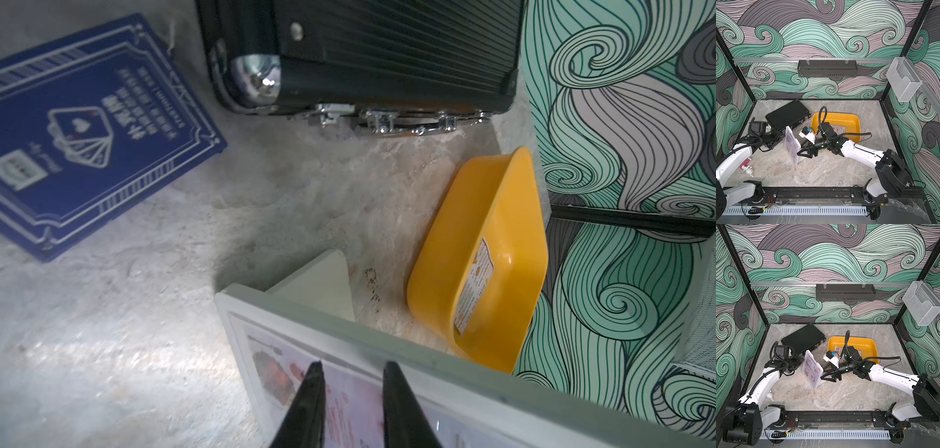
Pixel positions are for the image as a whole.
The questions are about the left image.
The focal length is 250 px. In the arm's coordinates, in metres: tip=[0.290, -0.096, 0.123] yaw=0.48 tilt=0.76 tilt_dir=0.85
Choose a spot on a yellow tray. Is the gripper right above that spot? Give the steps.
Yellow tray: at (464, 216)
Where the gripper would land: (303, 327)
Error right in the picture: about 0.227 m
Error up in the picture: about 0.020 m
Picture right, in the arm's axes = (cos(yaw), sin(yaw)) = (cos(0.48), sin(0.48)) = (0.887, 0.462)
Picture up, in the arm's axes = (-sin(yaw), cos(yaw)) = (-0.462, 0.887)
Move = error right * picture right + error up * picture up = 0.227 * (0.887, 0.462) + 0.020 * (-0.462, 0.887) = (0.192, 0.123) m
Target = tip + move = (0.290, -0.096) + (0.192, 0.123) = (0.482, 0.027) m
Length of the move = sqrt(0.192^2 + 0.123^2) = 0.228 m
Lined up (within 0.02 m)? 0.228 >= 0.02, so no
